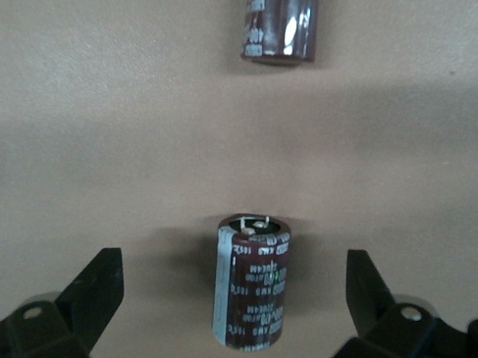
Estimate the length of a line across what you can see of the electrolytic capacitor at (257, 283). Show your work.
Real size ≈ 2.7 cm
Edge pixels: (215, 280), (285, 285)
Size in the image = √((285 - 215)² + (285 - 280)²) = 70 px
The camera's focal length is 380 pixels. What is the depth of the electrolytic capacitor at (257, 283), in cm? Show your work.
Distance from the camera = focal length × real size / size in the image = 380 × 2.7 / 70 = 14.7 cm
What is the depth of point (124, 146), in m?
0.170
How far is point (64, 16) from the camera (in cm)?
16.5
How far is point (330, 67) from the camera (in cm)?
16.5
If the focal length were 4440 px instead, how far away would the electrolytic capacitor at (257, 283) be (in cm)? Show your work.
Distance from the camera = focal length × real size / size in the image = 4440 × 2.7 / 70 = 171.3 cm
